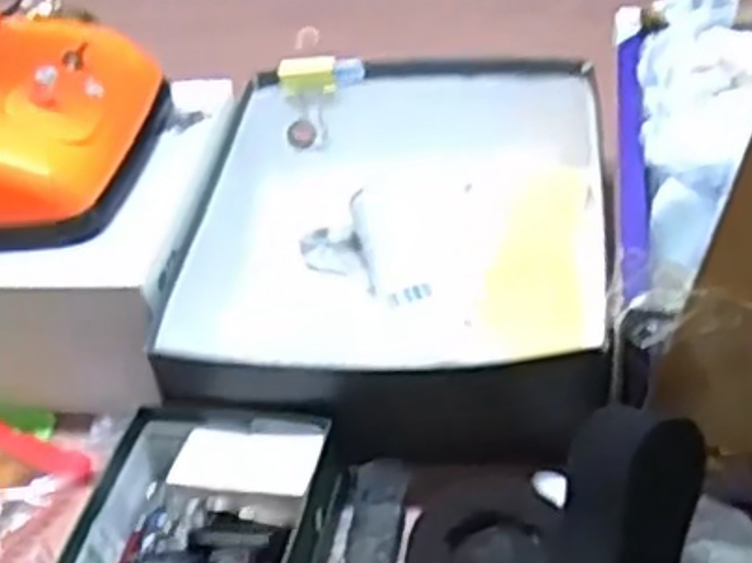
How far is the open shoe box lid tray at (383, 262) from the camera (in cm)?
73.2
